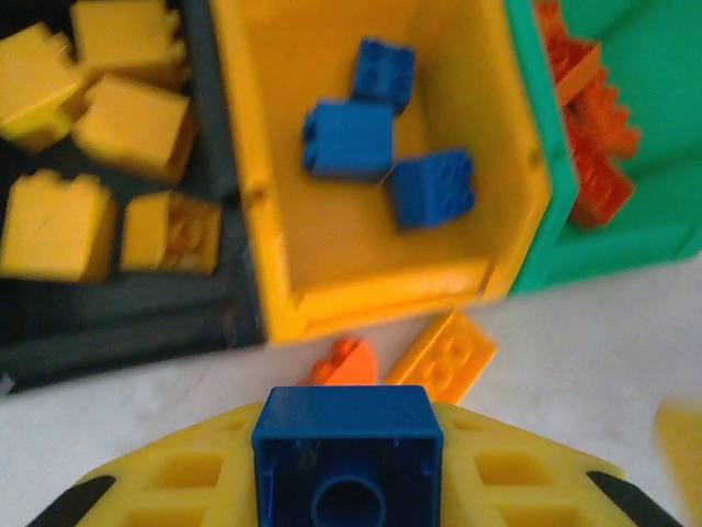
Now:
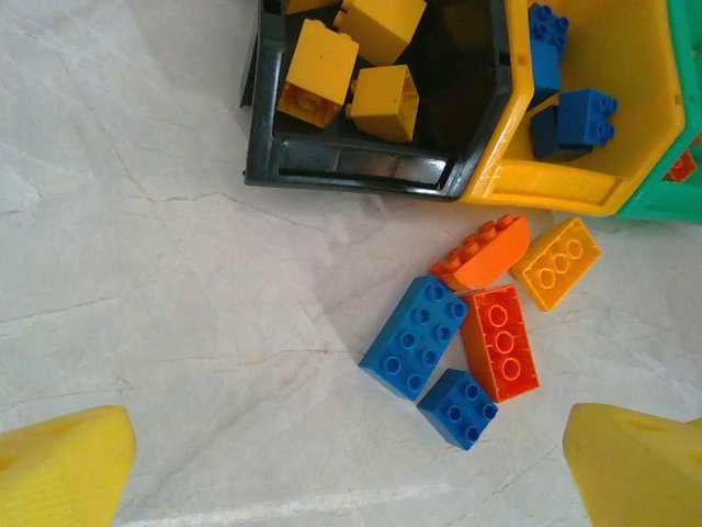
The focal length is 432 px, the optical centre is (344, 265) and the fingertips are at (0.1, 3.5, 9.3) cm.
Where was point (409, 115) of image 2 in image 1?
[205, 239]
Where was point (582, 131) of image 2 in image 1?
[424, 214]
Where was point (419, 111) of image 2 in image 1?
[222, 226]
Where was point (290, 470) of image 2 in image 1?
out of view
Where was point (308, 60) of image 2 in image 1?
[28, 232]
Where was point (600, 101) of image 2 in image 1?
[442, 170]
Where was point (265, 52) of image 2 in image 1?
out of view
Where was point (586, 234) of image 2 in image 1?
[471, 328]
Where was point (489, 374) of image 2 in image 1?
out of view
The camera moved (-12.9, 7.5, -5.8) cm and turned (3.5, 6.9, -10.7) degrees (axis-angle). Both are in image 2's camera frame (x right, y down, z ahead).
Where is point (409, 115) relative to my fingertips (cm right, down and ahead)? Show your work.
In image 1: (205, 239)
Lens distortion: small
Without the rotation = (205, 239) rotated by (-3.5, -6.9, 10.7) degrees = (151, 233)
Shift in x = 151 - 409 = -258 px
Pixels from centre = 151 - 344 = -193 px
Depth = (focal length · move right - pixels from centre · move ahead) / shift = (432 · (-12.9) - (-193) · (-5.8)) / (-258) = (-5572.8 - 1119.4) / (-258) = -6692.2 / (-258) = 25.9 cm
Right of the camera = (x - centre x) · depth / focal length = (409 - 344) · 25.9 / 432 = 3.9 cm
Down from the camera = (y - centre y) · depth / focal length = (115 - 265) · 25.9 / 432 = -9.0 cm
From the fingertips = (right, down, depth) - fingertips = (3.9, -9.0, 25.9) - (0.1, 3.5, 9.3) = (3.8, -12.5, 16.6) cm
Between the fingers? no
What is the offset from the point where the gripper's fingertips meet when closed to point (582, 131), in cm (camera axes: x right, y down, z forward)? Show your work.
In image 1: (424, 214)
Lens distortion: small
Without the rotation = (424, 214) rotated by (-3.5, -6.9, 10.7) degrees = (377, 252)
Shift in x = 377 - 582 = -205 px
Pixels from centre = 377 - 344 = 33 px
Depth = (focal length · move right - pixels from centre · move ahead) / shift = (432 · (-12.9) - 33 · (-5.8)) / (-205) = (-5572.8 - (-191.4)) / (-205) = -5381.4 / (-205) = 26.3 cm
Right of the camera ≈ 14.7 cm
Down from the camera ≈ -8.2 cm
From the fingertips = (right, down, depth) - fingertips = (14.7, -8.2, 26.3) - (0.1, 3.5, 9.3) = (14.6, -11.7, 17.0) cm
Between the fingers? no
